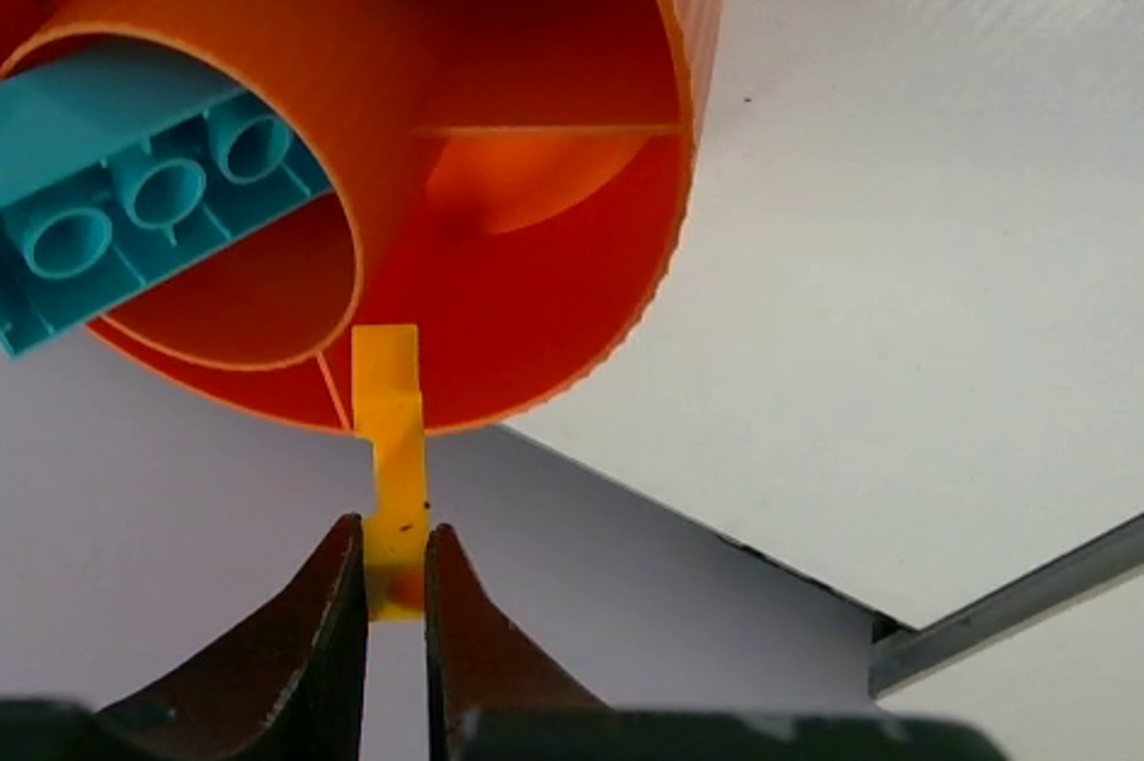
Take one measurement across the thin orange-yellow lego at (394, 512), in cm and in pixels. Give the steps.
Real span ≈ 4.3 cm
Edges: (382, 326), (402, 619)
Span in the image = sqrt((402 - 382)^2 + (619 - 326)^2) = 294 px
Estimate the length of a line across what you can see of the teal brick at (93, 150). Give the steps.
Real span ≈ 3.6 cm
Edges: (47, 65), (164, 280)
Span in the image = sqrt((164 - 47)^2 + (280 - 65)^2) = 245 px
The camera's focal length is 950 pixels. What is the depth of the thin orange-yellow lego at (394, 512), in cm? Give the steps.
Distance = focal length * real span / span in the image = 950 * 4.3 / 294 = 13.9 cm
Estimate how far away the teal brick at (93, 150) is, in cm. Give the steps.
Distance = focal length * real span / span in the image = 950 * 3.6 / 245 = 14.0 cm
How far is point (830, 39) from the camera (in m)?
0.20
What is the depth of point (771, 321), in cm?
26.6
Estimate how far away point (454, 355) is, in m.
0.21
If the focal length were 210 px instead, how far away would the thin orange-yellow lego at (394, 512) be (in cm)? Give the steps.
Distance = focal length * real span / span in the image = 210 * 4.3 / 294 = 3.1 cm
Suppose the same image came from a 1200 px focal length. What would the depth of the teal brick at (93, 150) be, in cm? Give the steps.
Distance = focal length * real span / span in the image = 1200 * 3.6 / 245 = 17.6 cm
